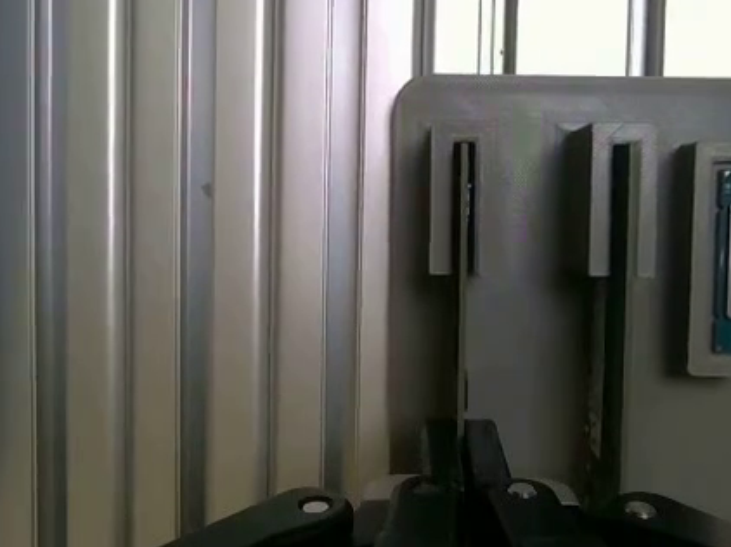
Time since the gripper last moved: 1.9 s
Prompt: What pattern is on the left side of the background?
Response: Vertical ridges

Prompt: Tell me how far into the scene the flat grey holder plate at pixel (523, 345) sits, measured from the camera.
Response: roughly 17.6 cm

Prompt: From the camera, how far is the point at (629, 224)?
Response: roughly 14.7 cm

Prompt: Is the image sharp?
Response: No, it looks somewhat soft and grainy.

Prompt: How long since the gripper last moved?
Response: The gripper last moved 1.9 s ago.

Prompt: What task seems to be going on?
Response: Gripping a thin board at a slotted holder

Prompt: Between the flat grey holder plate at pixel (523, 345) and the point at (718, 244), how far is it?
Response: roughly 5.3 cm

